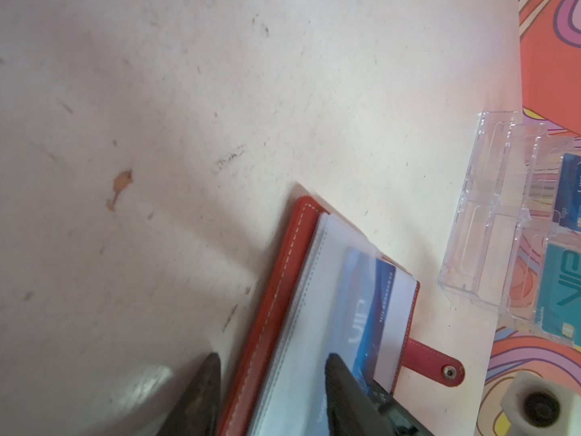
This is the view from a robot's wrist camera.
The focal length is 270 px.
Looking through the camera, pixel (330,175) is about 13.1 centimetres away.
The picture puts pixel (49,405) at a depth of 6.2 centimetres.
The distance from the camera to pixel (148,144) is 7.1 centimetres.
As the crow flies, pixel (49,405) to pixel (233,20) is 11.2 centimetres.
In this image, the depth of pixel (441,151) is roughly 24.1 centimetres.
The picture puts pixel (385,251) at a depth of 18.3 centimetres.
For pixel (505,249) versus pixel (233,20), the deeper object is pixel (505,249).
